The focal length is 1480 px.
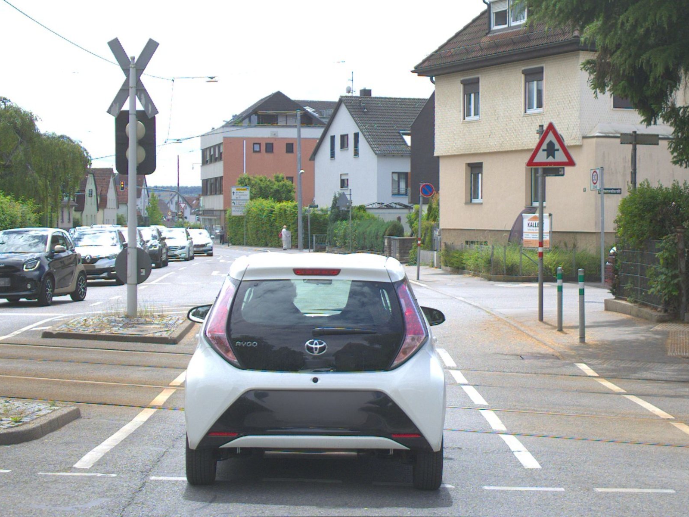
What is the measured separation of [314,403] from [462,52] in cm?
4275

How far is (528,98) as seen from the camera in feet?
154

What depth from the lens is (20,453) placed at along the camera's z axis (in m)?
10.3

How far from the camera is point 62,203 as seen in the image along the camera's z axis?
69.1m

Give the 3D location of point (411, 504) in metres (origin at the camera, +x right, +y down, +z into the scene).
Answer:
(0.40, 1.45, 8.77)

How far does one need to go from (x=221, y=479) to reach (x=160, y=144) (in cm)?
1485

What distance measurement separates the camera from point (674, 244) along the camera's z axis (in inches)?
893

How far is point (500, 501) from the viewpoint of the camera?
29.8 ft

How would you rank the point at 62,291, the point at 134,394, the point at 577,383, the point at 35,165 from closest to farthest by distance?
1. the point at 134,394
2. the point at 577,383
3. the point at 62,291
4. the point at 35,165

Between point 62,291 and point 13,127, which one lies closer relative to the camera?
point 62,291

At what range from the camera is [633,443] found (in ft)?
38.8

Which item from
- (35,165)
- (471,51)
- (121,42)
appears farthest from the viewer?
(35,165)

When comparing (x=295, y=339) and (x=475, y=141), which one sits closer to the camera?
(x=295, y=339)

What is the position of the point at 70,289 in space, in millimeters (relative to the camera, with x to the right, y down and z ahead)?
(-5466, 620, 29454)

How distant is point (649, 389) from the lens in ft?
51.6

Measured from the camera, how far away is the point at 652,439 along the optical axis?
12.1 meters

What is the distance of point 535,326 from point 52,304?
1022 cm

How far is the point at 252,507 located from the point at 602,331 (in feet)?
46.4

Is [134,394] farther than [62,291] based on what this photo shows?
No

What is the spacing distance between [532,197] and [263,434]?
39137 millimetres

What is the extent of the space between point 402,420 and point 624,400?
22.0 feet

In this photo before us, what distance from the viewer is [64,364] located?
17.4 metres

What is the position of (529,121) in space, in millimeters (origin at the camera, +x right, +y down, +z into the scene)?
(5876, -4315, 46881)
